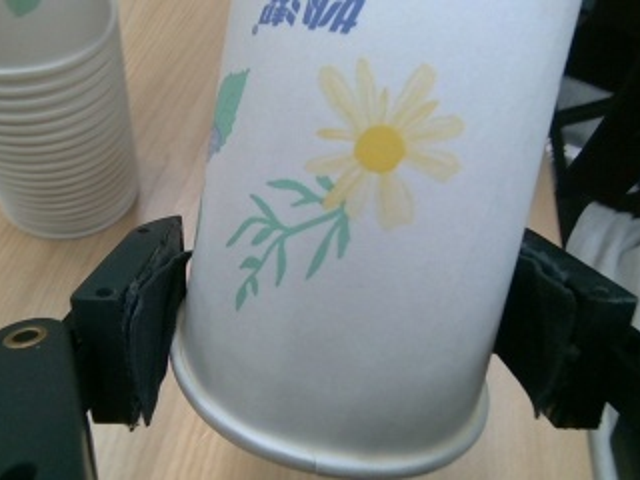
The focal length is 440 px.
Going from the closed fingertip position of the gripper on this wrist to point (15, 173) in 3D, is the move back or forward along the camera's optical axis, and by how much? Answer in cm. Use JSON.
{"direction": "forward", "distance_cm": 5.5}

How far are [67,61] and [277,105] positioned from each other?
0.382 ft

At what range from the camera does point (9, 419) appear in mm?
49

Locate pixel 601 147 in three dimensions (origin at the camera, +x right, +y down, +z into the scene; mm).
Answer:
(190, -63, 311)

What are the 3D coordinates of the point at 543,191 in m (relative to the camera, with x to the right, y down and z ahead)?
(0.159, -0.035, 0.326)

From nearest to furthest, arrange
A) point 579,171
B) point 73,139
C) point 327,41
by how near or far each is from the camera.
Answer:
point 327,41, point 73,139, point 579,171

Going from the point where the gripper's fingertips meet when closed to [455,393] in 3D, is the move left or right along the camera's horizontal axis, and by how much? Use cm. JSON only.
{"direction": "right", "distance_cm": 2.3}

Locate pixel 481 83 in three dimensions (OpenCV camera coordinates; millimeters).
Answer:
(22, -22, 63)

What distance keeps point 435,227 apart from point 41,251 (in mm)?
207

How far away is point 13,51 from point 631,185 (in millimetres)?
359

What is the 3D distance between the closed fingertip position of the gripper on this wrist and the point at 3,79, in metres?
0.118

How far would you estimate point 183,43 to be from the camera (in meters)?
0.310

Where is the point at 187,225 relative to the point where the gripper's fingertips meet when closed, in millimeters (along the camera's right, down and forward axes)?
(-73, -10, 121)

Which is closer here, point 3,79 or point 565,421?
point 565,421

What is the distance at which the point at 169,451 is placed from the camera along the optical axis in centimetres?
17.5

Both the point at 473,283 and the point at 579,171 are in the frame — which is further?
the point at 579,171

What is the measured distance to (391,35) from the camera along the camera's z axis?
6.0cm

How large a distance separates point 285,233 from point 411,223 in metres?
0.019

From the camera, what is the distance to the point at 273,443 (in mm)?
74

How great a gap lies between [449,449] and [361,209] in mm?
48

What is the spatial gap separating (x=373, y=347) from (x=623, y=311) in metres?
0.041

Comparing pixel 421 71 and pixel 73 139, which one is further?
pixel 73 139

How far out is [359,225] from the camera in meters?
0.067

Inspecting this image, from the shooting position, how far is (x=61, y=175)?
6.84 inches

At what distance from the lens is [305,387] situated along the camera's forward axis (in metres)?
0.072

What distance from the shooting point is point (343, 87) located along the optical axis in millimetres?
62

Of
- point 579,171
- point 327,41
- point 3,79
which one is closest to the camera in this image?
point 327,41
